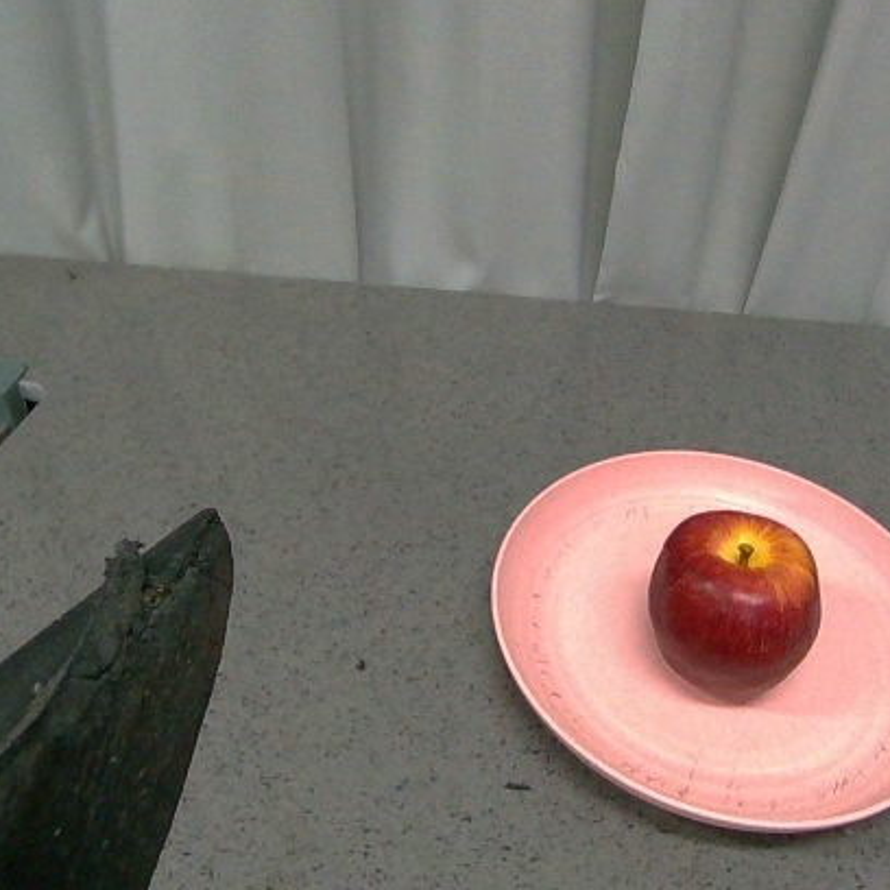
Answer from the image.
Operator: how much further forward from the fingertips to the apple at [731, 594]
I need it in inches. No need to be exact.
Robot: 8in.
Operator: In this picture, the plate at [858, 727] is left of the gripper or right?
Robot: Right.
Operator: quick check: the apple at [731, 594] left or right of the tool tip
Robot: Right.
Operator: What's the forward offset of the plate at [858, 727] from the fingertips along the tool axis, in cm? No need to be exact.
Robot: 19cm.
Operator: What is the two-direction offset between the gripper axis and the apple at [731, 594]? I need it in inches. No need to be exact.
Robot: Right 3in, down 8in.
